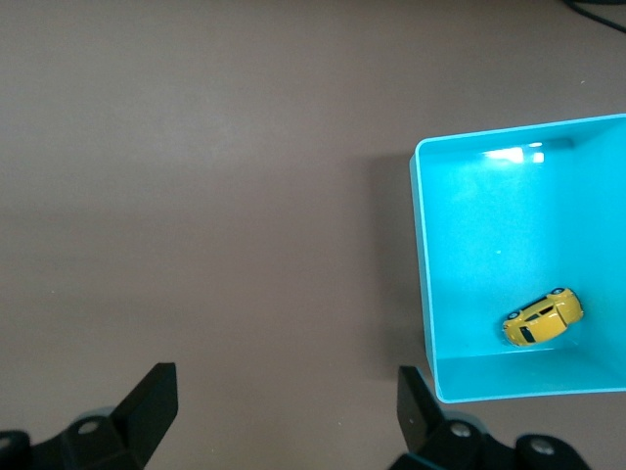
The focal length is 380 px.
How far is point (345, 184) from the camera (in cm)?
53.7
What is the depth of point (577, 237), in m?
0.504
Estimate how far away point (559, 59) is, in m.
0.496
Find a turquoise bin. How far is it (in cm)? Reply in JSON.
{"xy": [520, 206], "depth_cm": 52.0}
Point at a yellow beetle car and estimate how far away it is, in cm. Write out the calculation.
Pixel: (546, 317)
Edges: (508, 339), (579, 299)
Apparent span = √((579 - 508)² + (339 - 299)²) = 81 px
Real span ≈ 10.6 cm
Distance from the camera = focal length × real span / apparent span = 380 × 10.6 / 81 = 49.7 cm
